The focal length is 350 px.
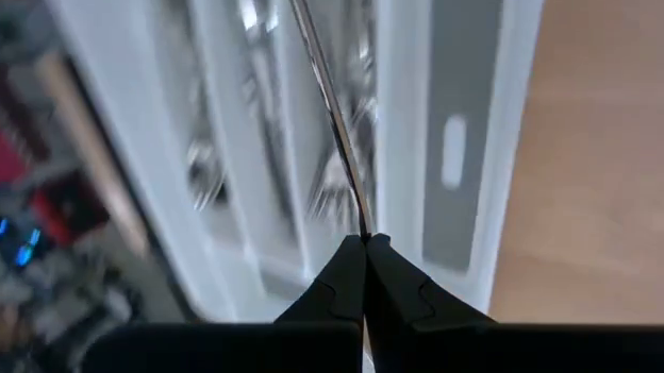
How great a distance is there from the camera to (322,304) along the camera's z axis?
0.062 metres

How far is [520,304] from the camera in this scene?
8.80 inches

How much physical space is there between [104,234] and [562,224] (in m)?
3.782

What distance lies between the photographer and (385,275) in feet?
0.248

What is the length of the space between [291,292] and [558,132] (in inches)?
11.15

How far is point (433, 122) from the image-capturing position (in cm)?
19.0

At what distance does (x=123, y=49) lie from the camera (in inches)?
10.69

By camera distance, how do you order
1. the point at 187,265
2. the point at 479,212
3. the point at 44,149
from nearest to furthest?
the point at 479,212 → the point at 187,265 → the point at 44,149

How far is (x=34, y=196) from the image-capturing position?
8.502 ft

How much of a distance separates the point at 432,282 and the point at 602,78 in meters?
0.137

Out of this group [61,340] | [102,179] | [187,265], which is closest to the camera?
[187,265]

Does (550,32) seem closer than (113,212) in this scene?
Yes

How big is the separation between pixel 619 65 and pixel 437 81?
0.074 metres

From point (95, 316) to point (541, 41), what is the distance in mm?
4608

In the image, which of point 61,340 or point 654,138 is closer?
point 654,138

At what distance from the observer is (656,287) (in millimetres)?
175

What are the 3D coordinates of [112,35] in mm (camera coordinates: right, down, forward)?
(-169, -117, 265)

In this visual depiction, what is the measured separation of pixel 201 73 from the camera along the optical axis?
25.1cm

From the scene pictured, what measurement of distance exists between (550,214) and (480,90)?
0.259 ft

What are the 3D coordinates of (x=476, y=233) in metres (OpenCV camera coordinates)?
(0.088, 0.029, 0.209)

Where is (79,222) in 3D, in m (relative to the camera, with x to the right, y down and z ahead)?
(-2.084, 0.299, 2.831)

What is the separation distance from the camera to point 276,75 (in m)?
0.213

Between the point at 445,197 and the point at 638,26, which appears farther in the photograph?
the point at 445,197
